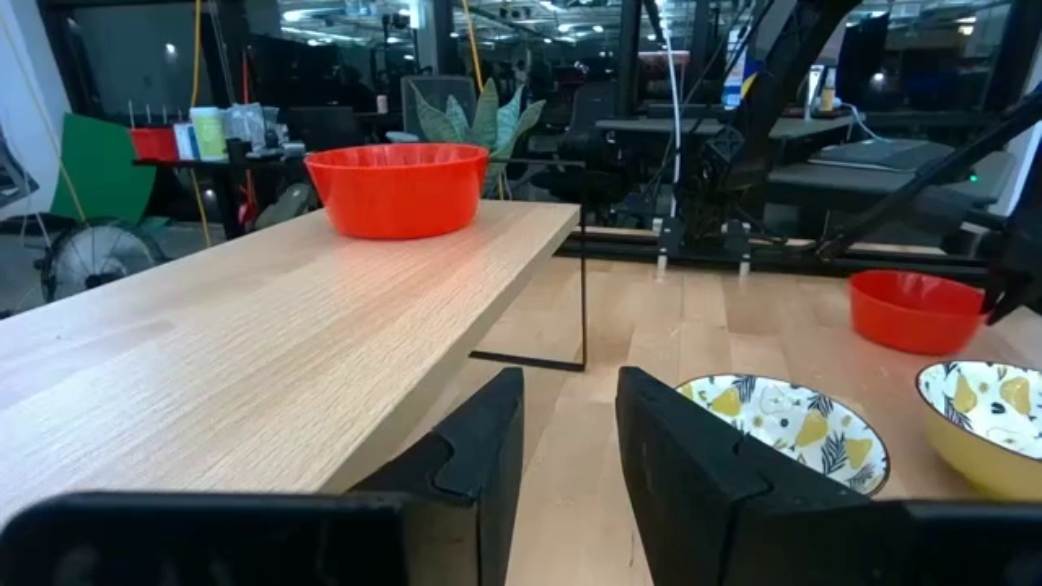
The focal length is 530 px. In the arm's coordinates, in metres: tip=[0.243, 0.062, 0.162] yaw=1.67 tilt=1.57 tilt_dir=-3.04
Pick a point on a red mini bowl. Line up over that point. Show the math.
Red mini bowl: pixel (399, 189)
Going straight down, the gripper lands at: (568, 537)
Error right in the picture ≈ -0.087 m
Error up in the picture ≈ 0.222 m
Picture right, in the arm's axes = (cos(yaw), sin(yaw)) = (cos(1.67), sin(1.67)) = (-0.099, 0.995)
Picture up, in the arm's axes = (-sin(yaw), cos(yaw)) = (-0.995, -0.099)
Move = error right × picture right + error up × picture up = -0.087 × (-0.099, 0.995) + 0.222 × (-0.995, -0.099) = (-0.212, -0.109) m
Goal = tip + move = (0.243, 0.062) + (-0.212, -0.109) = (0.031, -0.047) m
Length of the move = √((-0.212)² + (-0.109)²) = 0.238 m
Already lined up (within 0.02 m)? 0.238 ≥ 0.02, so no
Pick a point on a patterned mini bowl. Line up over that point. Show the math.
Patterned mini bowl: pixel (793, 417)
Going straight down, the gripper lands at: (568, 537)
Error right in the picture ≈ 0.164 m
Error up in the picture ≈ 0.201 m
Picture right, in the arm's axes = (cos(yaw), sin(yaw)) = (cos(1.67), sin(1.67)) = (-0.099, 0.995)
Picture up, in the arm's axes = (-sin(yaw), cos(yaw)) = (-0.995, -0.099)
Move = error right × picture right + error up × picture up = 0.164 × (-0.099, 0.995) + 0.201 × (-0.995, -0.099) = (-0.216, 0.143) m
Goal = tip + move = (0.243, 0.062) + (-0.216, 0.143) = (0.027, 0.205) m
Length of the move = √((-0.216)² + 0.143²) = 0.259 m
Already lined up (within 0.02 m)? 0.259 ≥ 0.02, so no
